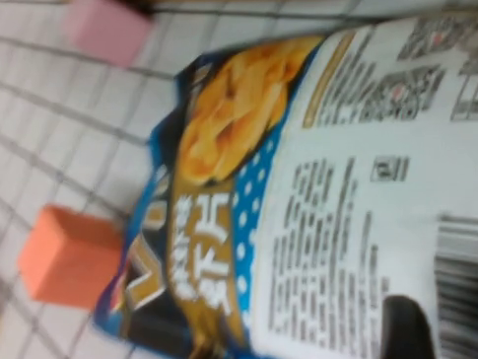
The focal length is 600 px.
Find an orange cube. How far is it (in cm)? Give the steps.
Location: (68, 259)
Edge pixels: (56, 303), (82, 214)
Apparent size = √((82 − 56)² + (303 − 214)²) = 93 px
Real size ≈ 4.5 cm
Distance from the camera = focal length × real size ÷ apparent size = 600 × 4.5 ÷ 93 = 29.0 cm
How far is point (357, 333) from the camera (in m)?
0.15
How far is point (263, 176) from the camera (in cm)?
18.4
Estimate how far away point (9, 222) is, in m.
0.40
